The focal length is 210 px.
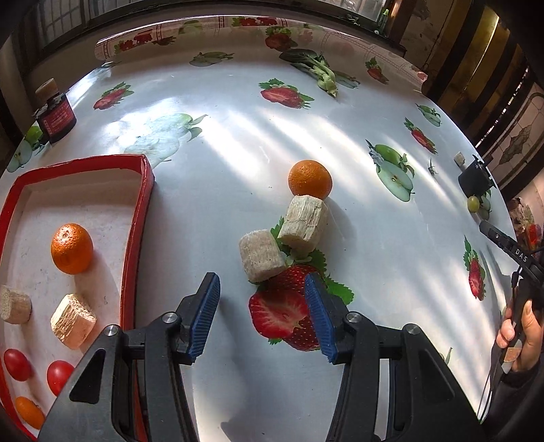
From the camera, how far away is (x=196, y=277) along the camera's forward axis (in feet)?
0.428

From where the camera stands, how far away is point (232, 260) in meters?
0.139

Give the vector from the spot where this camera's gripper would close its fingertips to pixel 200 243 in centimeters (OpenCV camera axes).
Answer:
(-4.2, -2.0, 1.1)

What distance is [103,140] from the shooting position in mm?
178

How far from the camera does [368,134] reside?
0.773 feet

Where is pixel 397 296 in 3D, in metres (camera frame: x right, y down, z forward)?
(0.114, 0.061, 0.140)

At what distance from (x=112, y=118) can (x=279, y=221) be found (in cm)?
25.1

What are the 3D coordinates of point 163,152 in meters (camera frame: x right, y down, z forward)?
(-0.093, -0.068, 0.176)

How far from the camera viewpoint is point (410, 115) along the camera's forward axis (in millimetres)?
316

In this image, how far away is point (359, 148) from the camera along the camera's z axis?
216 millimetres

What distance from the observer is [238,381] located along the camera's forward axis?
10.2cm

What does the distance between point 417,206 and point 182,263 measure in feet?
0.795

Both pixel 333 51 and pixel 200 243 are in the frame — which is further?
pixel 333 51

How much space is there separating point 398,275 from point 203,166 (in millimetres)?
195

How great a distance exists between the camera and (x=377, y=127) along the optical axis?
25.2 centimetres

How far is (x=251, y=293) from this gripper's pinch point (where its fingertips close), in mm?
12

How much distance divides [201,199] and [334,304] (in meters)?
0.120

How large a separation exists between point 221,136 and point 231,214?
0.089 m

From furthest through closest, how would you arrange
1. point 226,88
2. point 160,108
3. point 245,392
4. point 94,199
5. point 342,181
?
point 226,88, point 160,108, point 342,181, point 94,199, point 245,392

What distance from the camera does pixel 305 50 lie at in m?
0.312

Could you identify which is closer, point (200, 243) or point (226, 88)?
point (200, 243)

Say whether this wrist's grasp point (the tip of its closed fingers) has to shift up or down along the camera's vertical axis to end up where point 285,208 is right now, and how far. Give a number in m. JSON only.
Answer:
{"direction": "up", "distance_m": 0.046}

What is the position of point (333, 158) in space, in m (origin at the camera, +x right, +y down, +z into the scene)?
(0.074, -0.066, 0.198)

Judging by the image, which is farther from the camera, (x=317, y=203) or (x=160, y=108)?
(x=160, y=108)

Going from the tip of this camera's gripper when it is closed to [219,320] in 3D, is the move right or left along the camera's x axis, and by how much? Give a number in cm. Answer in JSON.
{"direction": "left", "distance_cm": 2.6}

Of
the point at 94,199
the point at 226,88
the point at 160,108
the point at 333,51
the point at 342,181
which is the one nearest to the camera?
the point at 94,199

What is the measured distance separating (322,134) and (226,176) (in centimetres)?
12.5
